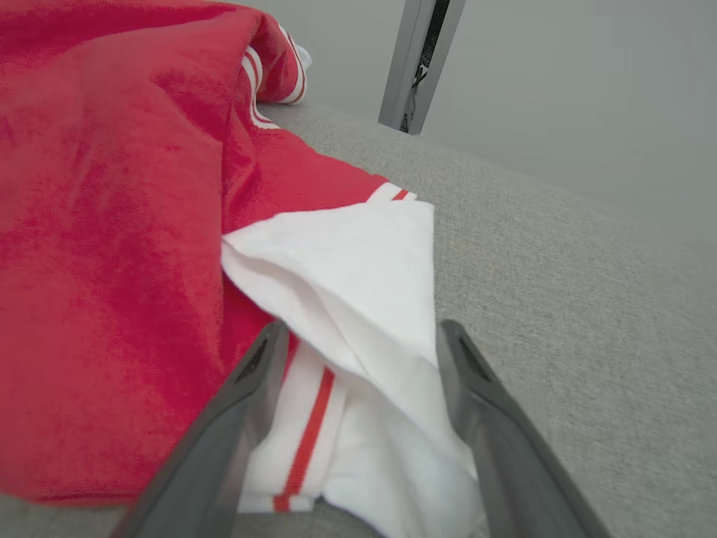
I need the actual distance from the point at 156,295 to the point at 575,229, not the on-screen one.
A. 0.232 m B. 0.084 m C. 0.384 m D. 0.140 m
A.
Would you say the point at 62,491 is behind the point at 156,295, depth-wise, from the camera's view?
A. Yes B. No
B.
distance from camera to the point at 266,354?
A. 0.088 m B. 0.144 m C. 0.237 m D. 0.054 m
A.
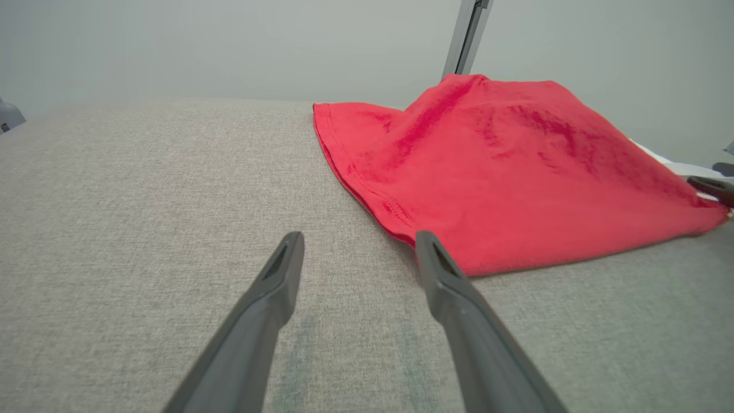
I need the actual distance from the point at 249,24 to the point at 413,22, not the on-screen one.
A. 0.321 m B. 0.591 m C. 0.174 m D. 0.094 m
A.
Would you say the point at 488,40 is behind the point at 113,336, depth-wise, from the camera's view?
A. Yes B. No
A.
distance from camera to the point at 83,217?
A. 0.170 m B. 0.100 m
A.
